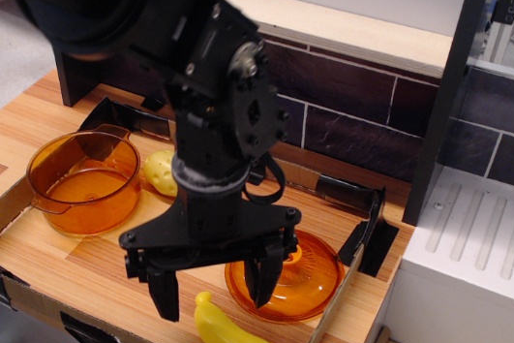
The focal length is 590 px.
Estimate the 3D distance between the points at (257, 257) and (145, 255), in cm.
6.4
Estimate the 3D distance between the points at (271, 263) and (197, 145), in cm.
9.6
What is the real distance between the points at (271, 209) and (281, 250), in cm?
2.4
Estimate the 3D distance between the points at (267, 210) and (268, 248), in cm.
2.2
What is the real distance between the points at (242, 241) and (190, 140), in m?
0.09
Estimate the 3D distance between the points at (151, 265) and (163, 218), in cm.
2.8
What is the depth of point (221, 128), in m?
0.26
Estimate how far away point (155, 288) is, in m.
0.33
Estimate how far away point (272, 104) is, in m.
0.27
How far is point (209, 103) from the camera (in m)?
0.28
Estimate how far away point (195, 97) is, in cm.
27.9
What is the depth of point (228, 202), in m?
0.30
